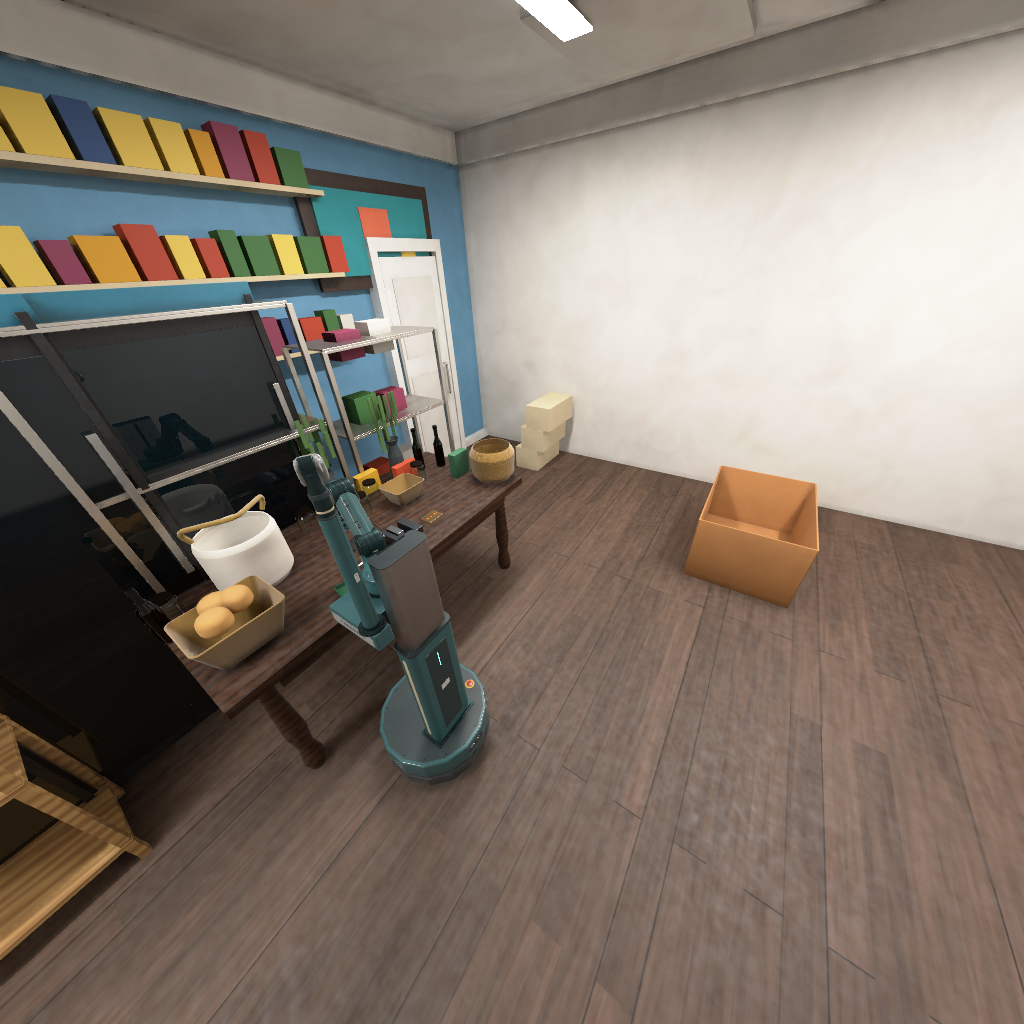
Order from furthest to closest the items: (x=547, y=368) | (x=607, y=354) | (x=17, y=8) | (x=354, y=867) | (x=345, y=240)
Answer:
(x=547, y=368) → (x=607, y=354) → (x=345, y=240) → (x=17, y=8) → (x=354, y=867)

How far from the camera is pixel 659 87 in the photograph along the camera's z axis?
2.66 meters

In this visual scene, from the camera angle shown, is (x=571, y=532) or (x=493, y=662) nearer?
(x=493, y=662)

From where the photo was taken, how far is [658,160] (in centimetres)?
290.8

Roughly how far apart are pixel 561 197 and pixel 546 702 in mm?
4265

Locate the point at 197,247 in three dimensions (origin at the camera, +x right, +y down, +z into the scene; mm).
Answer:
(-1914, -1610, 2199)

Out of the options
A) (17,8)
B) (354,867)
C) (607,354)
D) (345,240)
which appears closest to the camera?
(354,867)

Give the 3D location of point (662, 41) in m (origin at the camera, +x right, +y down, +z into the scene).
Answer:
(0.919, -2.873, 2.206)

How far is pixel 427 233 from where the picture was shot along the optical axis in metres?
3.61

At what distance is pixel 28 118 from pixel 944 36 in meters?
4.64

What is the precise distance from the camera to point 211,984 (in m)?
1.27

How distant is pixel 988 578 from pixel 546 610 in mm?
3224

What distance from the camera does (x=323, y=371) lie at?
3203 millimetres

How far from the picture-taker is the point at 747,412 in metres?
3.42

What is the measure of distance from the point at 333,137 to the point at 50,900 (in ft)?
15.06

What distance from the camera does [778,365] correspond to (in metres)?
3.12

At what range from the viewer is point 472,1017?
1.19m

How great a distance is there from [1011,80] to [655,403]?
8.289 ft

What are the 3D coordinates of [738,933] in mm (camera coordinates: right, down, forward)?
(821, 1528, 1310)

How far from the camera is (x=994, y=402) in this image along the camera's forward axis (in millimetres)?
2560

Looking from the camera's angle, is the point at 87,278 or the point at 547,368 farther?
the point at 547,368

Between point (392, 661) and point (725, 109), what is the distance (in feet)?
14.68

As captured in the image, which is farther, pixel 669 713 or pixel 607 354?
pixel 607 354
